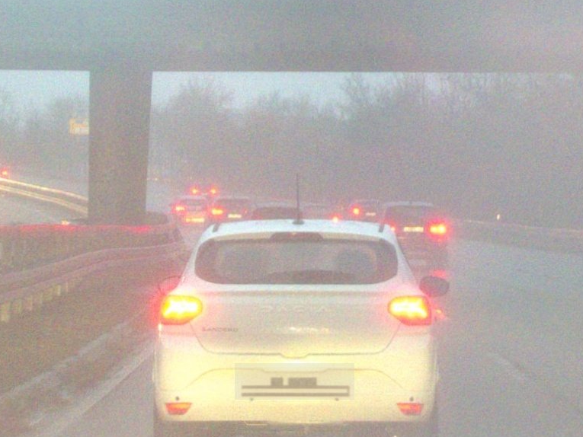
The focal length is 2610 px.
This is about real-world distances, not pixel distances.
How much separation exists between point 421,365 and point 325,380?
541 millimetres

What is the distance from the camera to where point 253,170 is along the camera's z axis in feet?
47.9

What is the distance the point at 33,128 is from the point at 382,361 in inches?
113

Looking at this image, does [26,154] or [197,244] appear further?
[197,244]

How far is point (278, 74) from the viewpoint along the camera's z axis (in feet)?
48.1

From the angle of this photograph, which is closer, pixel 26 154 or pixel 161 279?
pixel 26 154

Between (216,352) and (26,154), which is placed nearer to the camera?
(26,154)

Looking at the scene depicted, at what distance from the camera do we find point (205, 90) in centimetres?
1448

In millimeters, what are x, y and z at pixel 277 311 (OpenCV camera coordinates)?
(-75, 513, 14562)

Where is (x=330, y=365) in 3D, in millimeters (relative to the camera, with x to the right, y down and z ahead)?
(217, 811, 14563)

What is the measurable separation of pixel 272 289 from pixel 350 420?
84 centimetres

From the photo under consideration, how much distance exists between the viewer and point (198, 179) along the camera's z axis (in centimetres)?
1467

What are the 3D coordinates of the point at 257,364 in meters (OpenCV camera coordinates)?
(-0.19, 0.80, 14.53)

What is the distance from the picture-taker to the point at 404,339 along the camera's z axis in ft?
47.7

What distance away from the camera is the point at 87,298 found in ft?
47.5

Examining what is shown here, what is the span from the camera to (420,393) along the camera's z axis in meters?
14.6

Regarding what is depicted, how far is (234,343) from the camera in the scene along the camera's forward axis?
14525 millimetres

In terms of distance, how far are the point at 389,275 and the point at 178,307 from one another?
3.89 feet

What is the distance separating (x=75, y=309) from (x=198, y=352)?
2.37 feet

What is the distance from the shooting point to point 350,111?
14.6 metres

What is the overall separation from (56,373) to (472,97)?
9.11ft
